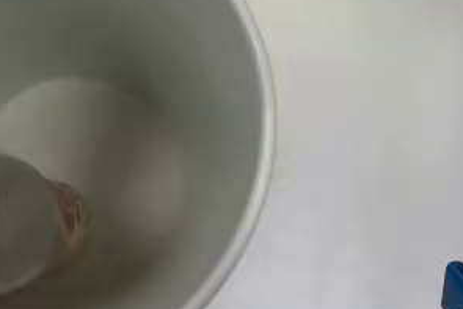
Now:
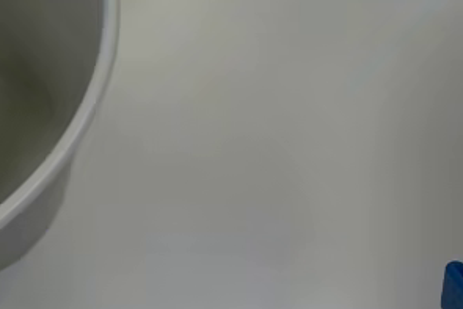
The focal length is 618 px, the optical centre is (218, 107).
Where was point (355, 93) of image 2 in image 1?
[459, 87]
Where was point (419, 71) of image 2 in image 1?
out of view
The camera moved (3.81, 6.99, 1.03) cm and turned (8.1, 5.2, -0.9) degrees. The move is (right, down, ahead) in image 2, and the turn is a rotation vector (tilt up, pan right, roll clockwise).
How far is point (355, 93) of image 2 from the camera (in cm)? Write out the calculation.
In image 1: (459, 87)
Lens distortion: small
Without the rotation = (459, 87) rotated by (-8.1, -5.2, 0.9) degrees = (397, 177)
Disparity in y = 177 - 93 = 84 px
Pixels from centre = 177 - 107 = 70 px
Depth = (focal length * move down - pixels from centre * move ahead) / disparity = (618 * 6.99 - 70 * 1.03) / 84 = (4319.82 - 72.1) / 84 = 4247.72 / 84 = 50.6 cm
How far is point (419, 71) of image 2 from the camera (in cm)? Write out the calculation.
In image 1: out of view, so can't triangulate
Depth: about 52.3 cm
